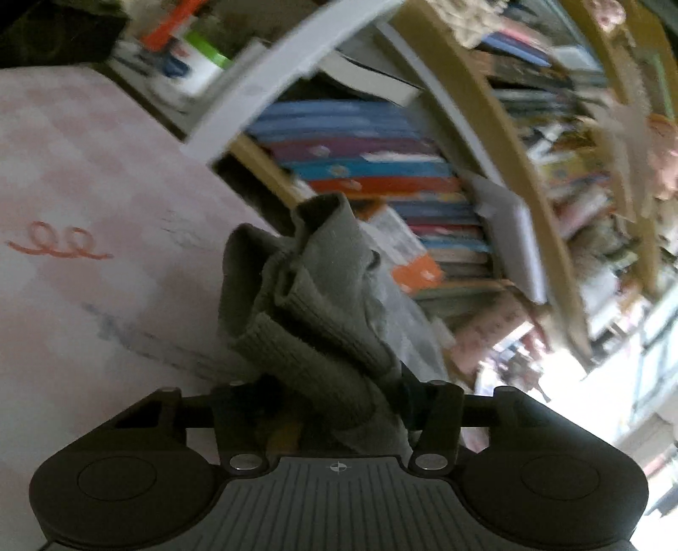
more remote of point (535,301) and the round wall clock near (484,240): No round wall clock visible.
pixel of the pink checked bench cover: (85,178)
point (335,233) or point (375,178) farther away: Point (375,178).
